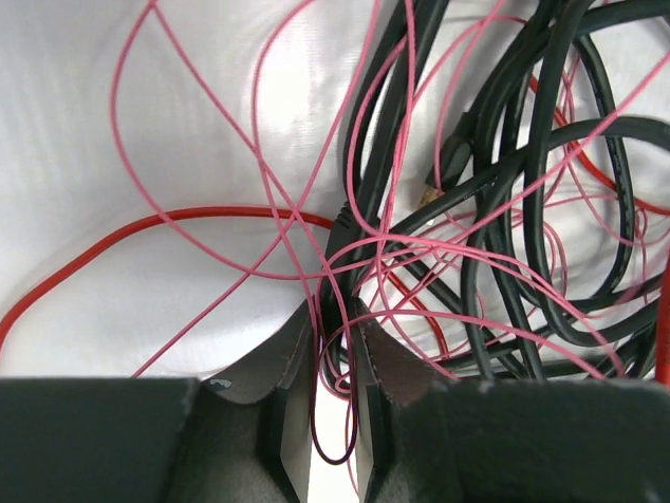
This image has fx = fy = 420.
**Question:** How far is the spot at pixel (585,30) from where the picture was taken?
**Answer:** About 5.0 in.

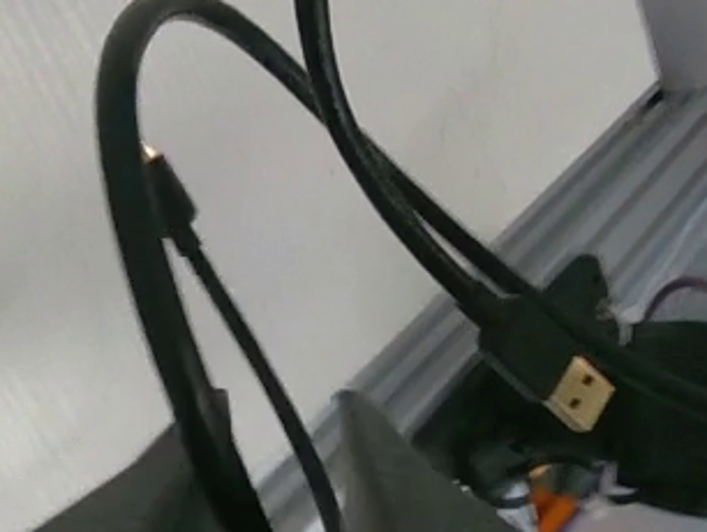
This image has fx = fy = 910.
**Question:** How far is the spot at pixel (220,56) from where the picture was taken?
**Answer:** About 14.9 in.

